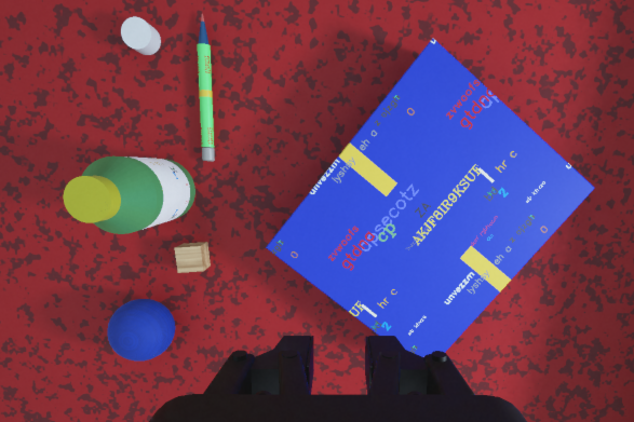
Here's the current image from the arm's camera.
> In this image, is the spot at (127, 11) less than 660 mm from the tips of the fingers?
yes
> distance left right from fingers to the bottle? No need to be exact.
144 mm left
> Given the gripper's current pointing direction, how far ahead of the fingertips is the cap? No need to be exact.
249 mm
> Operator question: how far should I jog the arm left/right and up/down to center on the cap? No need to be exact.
165 mm left and 167 mm up
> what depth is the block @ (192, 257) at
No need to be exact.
394 mm
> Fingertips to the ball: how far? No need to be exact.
283 mm
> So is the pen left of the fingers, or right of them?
left
